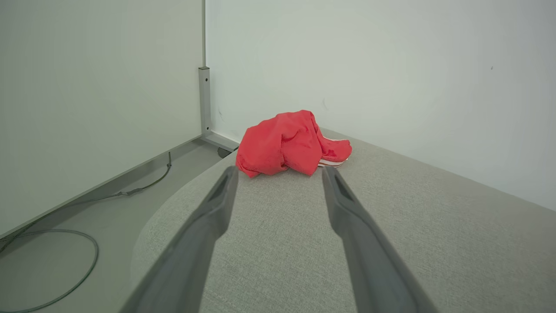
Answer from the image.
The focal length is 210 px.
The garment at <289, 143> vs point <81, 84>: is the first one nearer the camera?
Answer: Yes.
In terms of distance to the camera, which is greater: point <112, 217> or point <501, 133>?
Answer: Comparing point <112, 217> with point <501, 133>, the object at greater depth is point <112, 217>.
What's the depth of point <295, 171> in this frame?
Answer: Measured from the camera, point <295, 171> is 380 millimeters away.
